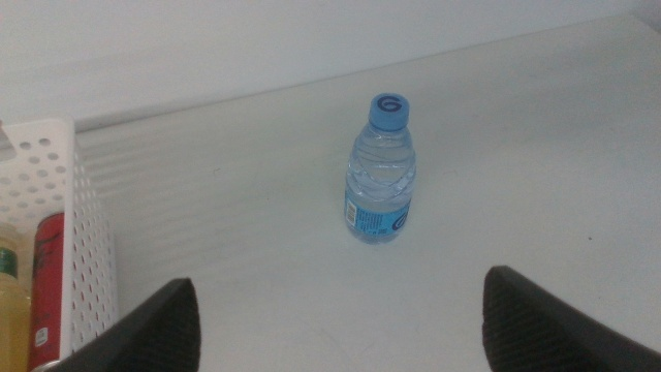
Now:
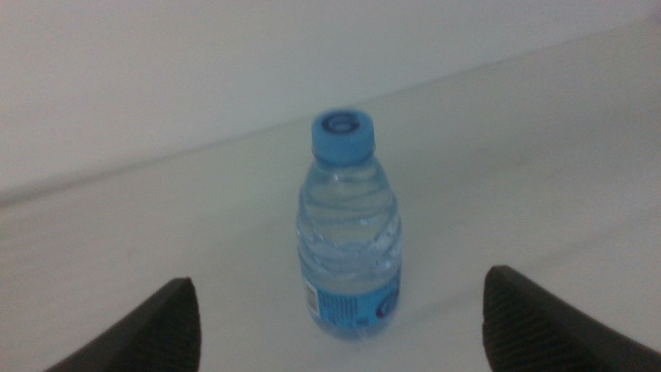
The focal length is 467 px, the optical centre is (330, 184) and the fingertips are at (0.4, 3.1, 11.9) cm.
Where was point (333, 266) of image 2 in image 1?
[369, 192]
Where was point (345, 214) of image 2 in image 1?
[383, 159]
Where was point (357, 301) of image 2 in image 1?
[382, 217]
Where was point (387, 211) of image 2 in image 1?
[409, 162]
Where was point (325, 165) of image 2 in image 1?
[375, 128]
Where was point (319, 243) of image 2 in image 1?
[362, 175]
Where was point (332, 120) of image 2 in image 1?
[384, 101]
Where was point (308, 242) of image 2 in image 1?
[355, 173]
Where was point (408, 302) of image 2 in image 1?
[412, 222]
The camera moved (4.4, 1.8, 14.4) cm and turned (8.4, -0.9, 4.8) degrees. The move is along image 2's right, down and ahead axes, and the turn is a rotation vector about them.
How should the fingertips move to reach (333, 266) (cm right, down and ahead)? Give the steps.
Same point in image 1: (369, 192)
Lens distortion: small
Corrected for the turn = (369, 192) rotated by (-8.4, 0.9, -4.8) degrees = (380, 257)
Disparity in x = 380 − 333 = 47 px
Pixels from centre = 380 − 330 = 50 px
Depth = (focal length × move right − pixels from centre × move ahead) ÷ disparity = (467 × 4.4 − 50 × 14.4) ÷ 47 = (2054.8 − 720) ÷ 47 = 1334.8 ÷ 47 = 28.4 cm
Right of the camera = (x − centre x) × depth ÷ focal length = (333 − 330) × 28.4 ÷ 467 = 0.2 cm
Down from the camera = (y − centre y) × depth ÷ focal length = (266 − 184) × 28.4 ÷ 467 = 5.0 cm
Offset = (right, down, depth) − fingertips = (0.2, 5.0, 28.4) − (0.4, 3.1, 11.9) = (-0.2, 1.9, 16.5) cm
Is that point where the fingertips would close? no
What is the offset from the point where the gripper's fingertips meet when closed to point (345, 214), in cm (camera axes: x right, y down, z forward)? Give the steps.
Same point in image 1: (383, 159)
Lens distortion: small
Corrected for the turn = (383, 159) rotated by (-8.4, 0.9, -4.8) degrees = (391, 223)
Disparity in x = 391 − 345 = 46 px
Pixels from centre = 391 − 330 = 61 px
Depth = (focal length × move right − pixels from centre × move ahead) ÷ disparity = (467 × 4.4 − 61 × 14.4) ÷ 46 = (2054.8 − 878.4) ÷ 46 = 1176.4 ÷ 46 = 25.6 cm
Right of the camera = (x − centre x) × depth ÷ focal length = (345 − 330) × 25.6 ÷ 467 = 0.8 cm
Down from the camera = (y − centre y) × depth ÷ focal length = (214 − 184) × 25.6 ÷ 467 = 1.6 cm
Offset = (right, down, depth) − fingertips = (0.8, 1.6, 25.6) − (0.4, 3.1, 11.9) = (0.4, -1.5, 13.7) cm
Is that point where the fingertips would close? no
